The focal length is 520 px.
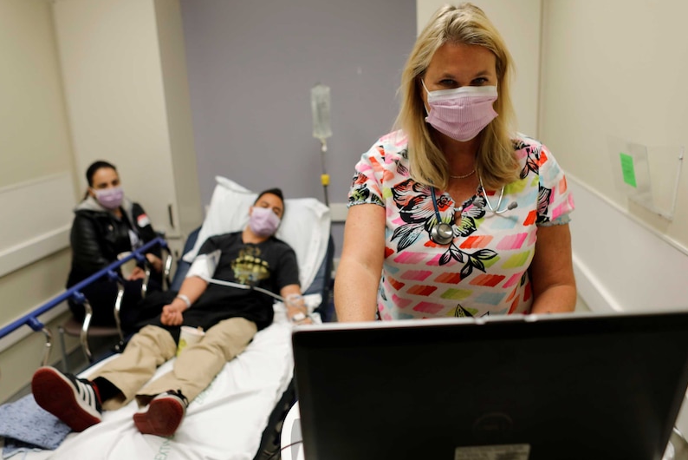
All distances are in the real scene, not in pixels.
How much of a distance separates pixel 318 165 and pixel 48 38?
72.0 inches

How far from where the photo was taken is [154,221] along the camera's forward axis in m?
3.44

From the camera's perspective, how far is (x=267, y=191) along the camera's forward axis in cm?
312

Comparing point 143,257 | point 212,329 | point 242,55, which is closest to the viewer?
point 212,329

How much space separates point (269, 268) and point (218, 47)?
1.67 m

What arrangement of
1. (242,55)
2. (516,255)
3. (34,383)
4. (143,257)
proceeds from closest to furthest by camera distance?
(516,255) → (34,383) → (143,257) → (242,55)

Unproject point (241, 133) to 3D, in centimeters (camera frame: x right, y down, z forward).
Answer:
(-73, -69, 371)

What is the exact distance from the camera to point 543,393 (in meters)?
0.59

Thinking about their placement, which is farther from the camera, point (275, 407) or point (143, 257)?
point (143, 257)

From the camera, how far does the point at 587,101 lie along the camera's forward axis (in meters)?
2.05

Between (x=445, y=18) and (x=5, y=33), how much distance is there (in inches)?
109

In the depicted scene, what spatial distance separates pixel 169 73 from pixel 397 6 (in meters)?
1.52

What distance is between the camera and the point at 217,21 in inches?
139

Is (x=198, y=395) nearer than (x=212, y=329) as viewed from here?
Yes

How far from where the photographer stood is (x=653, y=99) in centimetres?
146

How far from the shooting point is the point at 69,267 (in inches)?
129

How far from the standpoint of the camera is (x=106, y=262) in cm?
288

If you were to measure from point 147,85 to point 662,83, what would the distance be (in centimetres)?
283

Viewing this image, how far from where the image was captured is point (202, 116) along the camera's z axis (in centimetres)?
371

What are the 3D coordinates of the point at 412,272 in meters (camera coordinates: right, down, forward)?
(0.15, 0.09, 1.13)

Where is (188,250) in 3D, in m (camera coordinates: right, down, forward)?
(-0.98, 0.13, 3.29)

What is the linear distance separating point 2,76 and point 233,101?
4.47ft

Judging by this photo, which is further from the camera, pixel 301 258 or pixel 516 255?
pixel 301 258
